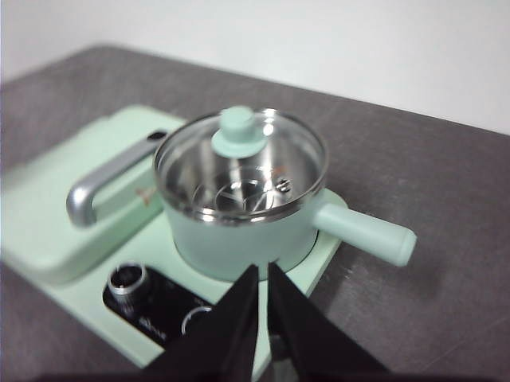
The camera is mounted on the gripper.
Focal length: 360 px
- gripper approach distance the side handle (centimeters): 16
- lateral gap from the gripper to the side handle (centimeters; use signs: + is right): +9
